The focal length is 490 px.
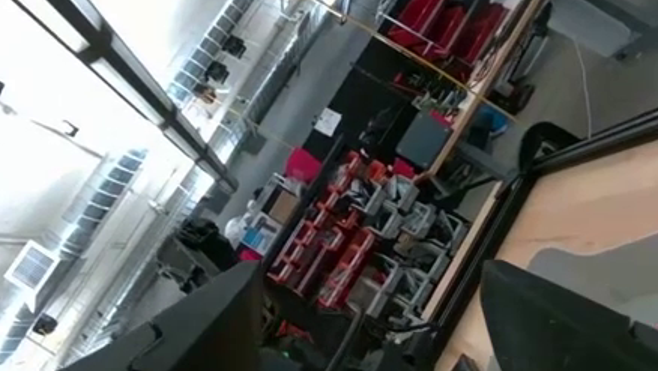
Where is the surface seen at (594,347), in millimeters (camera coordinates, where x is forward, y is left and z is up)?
(67, -37, -23)

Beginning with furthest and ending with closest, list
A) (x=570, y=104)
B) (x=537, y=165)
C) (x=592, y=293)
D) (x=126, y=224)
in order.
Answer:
(x=126, y=224) → (x=570, y=104) → (x=537, y=165) → (x=592, y=293)

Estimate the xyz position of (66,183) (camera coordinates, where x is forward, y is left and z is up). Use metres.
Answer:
(4.000, 2.183, 0.011)

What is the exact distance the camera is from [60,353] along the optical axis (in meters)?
4.249

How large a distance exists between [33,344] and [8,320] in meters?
0.537

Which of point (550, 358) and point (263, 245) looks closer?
point (550, 358)

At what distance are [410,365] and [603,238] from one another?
236 millimetres

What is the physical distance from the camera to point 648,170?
490 mm

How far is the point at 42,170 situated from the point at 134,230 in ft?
3.250

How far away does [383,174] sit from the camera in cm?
253.0

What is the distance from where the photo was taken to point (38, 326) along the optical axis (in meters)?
4.176

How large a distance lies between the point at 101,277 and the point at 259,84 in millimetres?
2277

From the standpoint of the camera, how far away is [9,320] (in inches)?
148.35

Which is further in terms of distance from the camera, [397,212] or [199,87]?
[199,87]

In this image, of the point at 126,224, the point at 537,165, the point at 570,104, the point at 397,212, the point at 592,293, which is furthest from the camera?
the point at 126,224

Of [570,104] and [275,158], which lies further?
[275,158]

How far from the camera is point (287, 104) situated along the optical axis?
4676 mm

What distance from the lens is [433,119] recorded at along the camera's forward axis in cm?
248.0

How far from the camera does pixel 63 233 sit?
3897mm

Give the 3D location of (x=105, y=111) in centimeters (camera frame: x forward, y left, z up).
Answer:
(397.8, 183.7, 60.4)

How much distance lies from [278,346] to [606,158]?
17.74 inches

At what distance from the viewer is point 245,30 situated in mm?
4537

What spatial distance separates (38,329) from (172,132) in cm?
217.7
